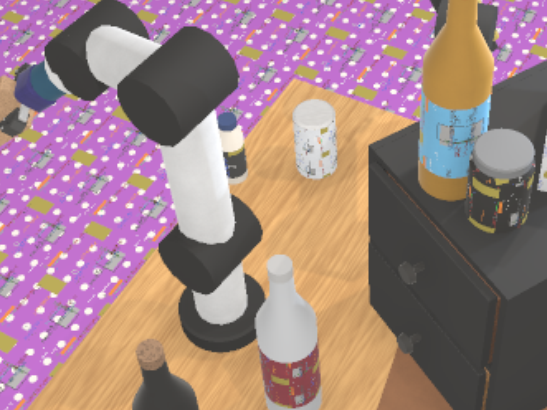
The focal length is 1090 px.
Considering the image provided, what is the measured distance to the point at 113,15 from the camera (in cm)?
141.9

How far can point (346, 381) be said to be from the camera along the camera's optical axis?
1.506m

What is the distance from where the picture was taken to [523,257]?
122.3 centimetres

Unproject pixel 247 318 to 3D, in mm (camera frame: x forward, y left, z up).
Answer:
(1542, 37, -159)

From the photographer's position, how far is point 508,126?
4.438 feet

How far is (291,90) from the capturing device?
188.3 centimetres

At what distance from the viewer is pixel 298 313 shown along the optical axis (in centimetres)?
131.5

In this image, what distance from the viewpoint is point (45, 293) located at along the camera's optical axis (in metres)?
2.682

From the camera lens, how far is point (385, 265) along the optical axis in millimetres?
1443

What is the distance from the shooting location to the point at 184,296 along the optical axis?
157.3 centimetres
